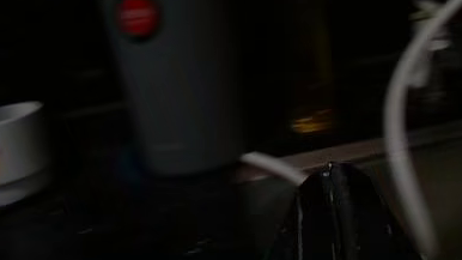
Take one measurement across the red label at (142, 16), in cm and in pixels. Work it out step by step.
True size: about 3.7 cm
Endpoints: (117, 16), (158, 16)
Size in the image = 158 - 117 = 41 px
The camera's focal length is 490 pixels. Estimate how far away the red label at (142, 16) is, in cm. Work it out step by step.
Distance from the camera = focal length * true size / size in the image = 490 * 3.7 / 41 = 44.2 cm
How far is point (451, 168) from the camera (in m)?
0.542
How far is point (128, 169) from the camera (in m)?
0.512
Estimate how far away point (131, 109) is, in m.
0.474
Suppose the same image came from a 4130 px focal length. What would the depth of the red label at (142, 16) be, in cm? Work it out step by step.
Distance from the camera = focal length * true size / size in the image = 4130 * 3.7 / 41 = 372.7 cm
